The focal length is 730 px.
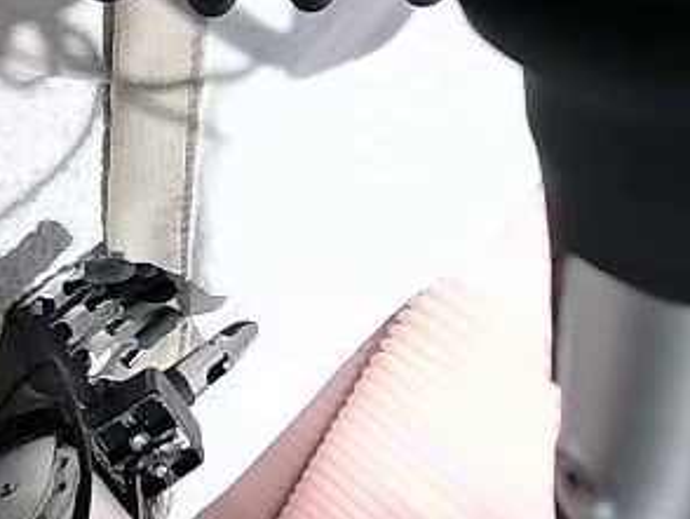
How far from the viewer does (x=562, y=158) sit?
0.230ft

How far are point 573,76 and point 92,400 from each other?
23.9 cm

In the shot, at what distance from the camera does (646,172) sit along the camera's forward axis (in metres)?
0.065

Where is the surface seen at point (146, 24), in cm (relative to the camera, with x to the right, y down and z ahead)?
(-7.7, -9.2, 27.3)

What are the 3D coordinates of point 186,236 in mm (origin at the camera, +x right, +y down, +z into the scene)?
(-75, -11, 342)

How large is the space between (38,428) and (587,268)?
218 millimetres

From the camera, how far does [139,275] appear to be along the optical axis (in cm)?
34.9

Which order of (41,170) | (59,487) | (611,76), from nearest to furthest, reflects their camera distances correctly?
(611,76), (59,487), (41,170)

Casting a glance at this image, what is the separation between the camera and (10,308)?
0.328 meters

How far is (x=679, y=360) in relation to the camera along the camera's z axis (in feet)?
0.246

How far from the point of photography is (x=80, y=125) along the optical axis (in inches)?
11.84

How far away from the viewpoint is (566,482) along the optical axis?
0.308ft

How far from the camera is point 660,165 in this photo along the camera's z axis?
0.064m

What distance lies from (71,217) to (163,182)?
1.93 inches

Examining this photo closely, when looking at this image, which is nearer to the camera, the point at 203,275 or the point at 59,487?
the point at 59,487

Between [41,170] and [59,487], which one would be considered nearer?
[59,487]

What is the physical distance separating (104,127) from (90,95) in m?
0.019

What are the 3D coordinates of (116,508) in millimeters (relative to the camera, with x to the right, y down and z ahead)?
(-74, 80, 237)

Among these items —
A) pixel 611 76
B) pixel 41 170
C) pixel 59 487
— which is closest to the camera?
pixel 611 76

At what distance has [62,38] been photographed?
27.2cm

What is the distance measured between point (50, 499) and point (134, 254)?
0.479 feet

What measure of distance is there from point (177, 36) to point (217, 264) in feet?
0.434
